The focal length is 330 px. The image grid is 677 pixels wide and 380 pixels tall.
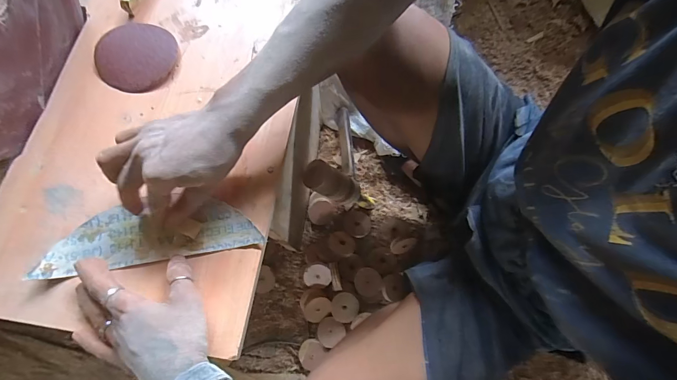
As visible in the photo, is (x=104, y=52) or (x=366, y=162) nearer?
(x=104, y=52)

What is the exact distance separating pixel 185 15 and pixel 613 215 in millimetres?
511

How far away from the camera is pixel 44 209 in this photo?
0.36 meters

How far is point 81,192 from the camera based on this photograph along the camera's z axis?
1.213ft

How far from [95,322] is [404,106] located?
401 mm

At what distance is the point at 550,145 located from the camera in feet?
0.94

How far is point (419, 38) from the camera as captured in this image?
39.2 cm

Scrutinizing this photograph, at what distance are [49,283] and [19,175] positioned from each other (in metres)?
0.13

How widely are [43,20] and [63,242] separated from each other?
26.1cm

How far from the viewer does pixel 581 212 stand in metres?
0.27

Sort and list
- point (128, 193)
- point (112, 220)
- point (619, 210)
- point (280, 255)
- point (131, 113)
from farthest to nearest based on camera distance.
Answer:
point (280, 255)
point (131, 113)
point (112, 220)
point (128, 193)
point (619, 210)

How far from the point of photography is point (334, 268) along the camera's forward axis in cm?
60.6

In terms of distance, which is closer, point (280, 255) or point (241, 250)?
point (241, 250)

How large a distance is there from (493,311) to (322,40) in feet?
1.21

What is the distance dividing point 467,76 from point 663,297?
0.29 metres

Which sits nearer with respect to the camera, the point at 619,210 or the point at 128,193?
the point at 619,210

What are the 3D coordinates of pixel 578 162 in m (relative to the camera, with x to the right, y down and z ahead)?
(0.194, -0.022, 0.269)

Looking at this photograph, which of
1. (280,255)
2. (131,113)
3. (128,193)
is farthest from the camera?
(280,255)

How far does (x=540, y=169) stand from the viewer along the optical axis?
1.007 ft

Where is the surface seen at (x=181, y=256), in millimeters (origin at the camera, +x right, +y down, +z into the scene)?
(-161, 69, 342)

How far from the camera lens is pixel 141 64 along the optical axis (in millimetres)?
407

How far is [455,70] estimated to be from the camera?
400mm

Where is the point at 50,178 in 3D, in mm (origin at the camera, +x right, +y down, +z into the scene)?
(-323, -13, 372)
